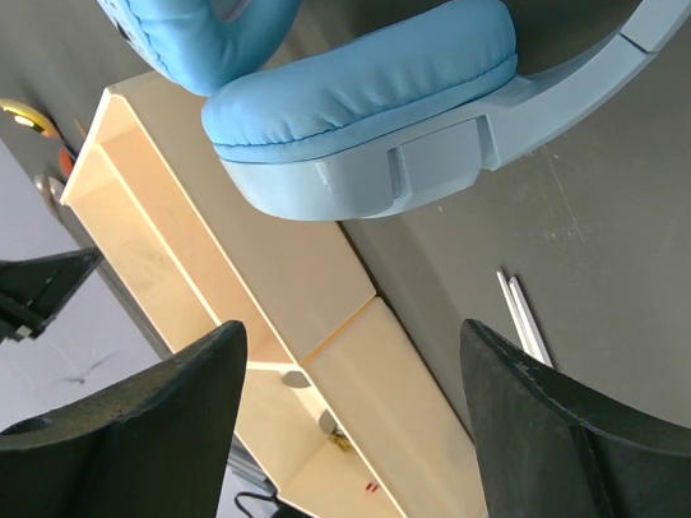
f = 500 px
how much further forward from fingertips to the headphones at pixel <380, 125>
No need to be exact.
3 centimeters.
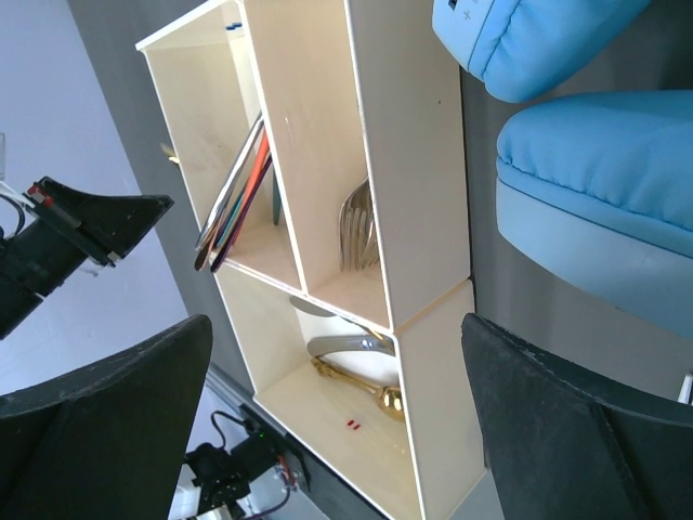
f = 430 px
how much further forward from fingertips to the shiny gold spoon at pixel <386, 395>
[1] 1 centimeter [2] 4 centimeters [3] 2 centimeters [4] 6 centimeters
[4] 6 centimeters
